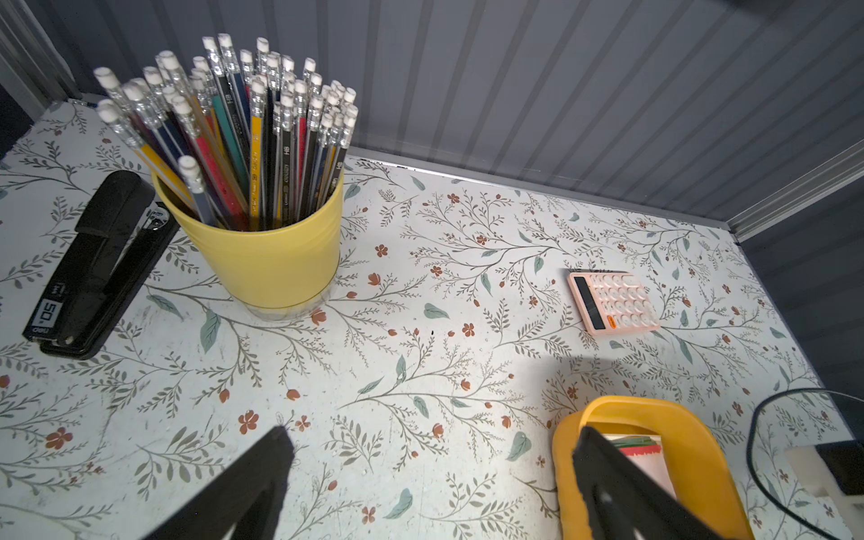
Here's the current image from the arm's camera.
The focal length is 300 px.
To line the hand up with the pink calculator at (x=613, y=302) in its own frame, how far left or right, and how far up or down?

Right: 25.5 centimetres; down: 14.1 centimetres

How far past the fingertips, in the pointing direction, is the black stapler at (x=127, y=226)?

About 19.7 centimetres

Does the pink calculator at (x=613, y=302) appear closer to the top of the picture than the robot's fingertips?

Yes

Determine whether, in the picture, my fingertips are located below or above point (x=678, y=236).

Below

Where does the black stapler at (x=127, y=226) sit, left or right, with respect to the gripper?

Left

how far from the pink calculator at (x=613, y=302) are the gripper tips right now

About 41.6 centimetres

